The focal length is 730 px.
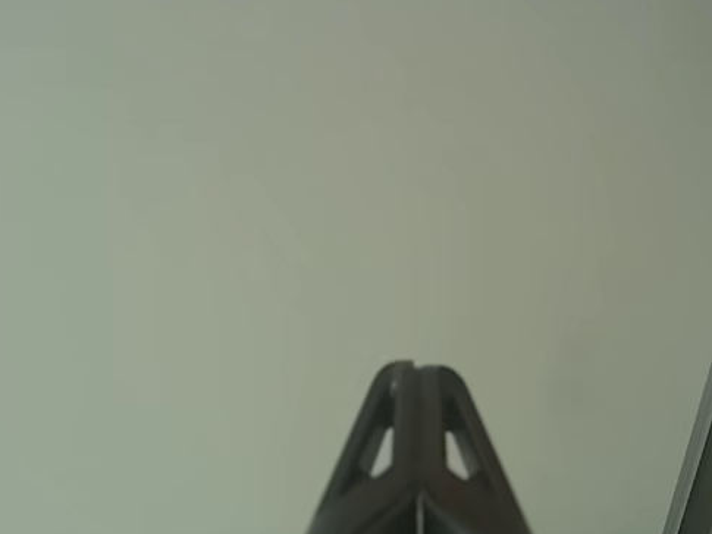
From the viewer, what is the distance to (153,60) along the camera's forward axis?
1.951 ft

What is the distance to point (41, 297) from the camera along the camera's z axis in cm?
66.0

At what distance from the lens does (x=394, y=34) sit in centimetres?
59.9

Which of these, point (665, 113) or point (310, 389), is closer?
point (665, 113)

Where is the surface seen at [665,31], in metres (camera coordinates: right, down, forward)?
(0.260, -0.197, 0.604)

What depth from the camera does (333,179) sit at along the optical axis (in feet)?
2.120

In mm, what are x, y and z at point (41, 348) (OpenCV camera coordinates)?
(-291, 77, 679)

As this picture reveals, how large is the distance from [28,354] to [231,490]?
25.2 centimetres

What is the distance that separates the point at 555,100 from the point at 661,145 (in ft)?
0.363

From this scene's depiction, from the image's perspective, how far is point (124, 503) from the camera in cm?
76.4

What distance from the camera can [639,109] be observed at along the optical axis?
2.069 feet

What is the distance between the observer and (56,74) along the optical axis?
589 millimetres

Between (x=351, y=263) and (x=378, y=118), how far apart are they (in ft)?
0.449

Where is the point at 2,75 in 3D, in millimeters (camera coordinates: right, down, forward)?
(-274, -148, 584)

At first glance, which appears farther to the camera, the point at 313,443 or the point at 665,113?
the point at 313,443

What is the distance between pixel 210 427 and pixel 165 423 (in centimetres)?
4.5

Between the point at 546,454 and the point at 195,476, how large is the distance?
15.22 inches

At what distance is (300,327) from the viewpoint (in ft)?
2.308

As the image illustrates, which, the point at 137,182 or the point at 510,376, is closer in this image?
the point at 137,182

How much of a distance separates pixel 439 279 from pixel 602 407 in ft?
0.811

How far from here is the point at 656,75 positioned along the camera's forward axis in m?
0.619
